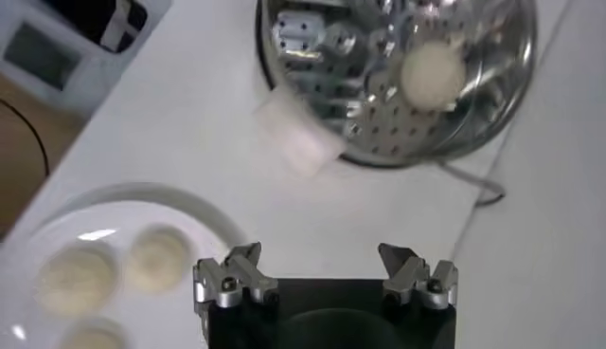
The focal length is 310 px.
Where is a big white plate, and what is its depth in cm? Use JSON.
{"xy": [156, 320], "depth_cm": 41.5}
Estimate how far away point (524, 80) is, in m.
0.313
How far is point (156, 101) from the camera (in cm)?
43.9
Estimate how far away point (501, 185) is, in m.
0.551
